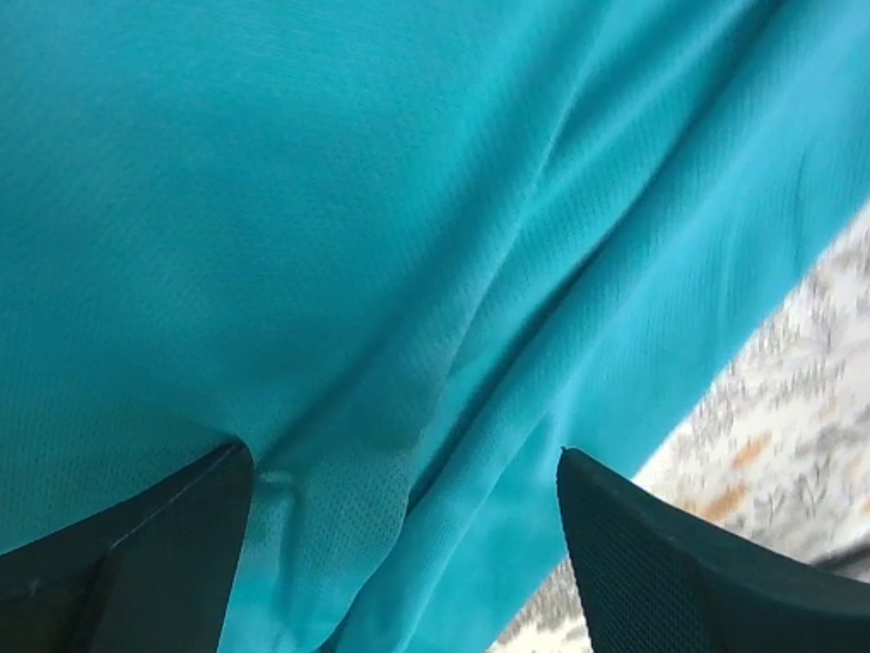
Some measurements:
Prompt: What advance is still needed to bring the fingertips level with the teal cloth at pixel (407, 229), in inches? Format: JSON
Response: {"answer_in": 1.0}

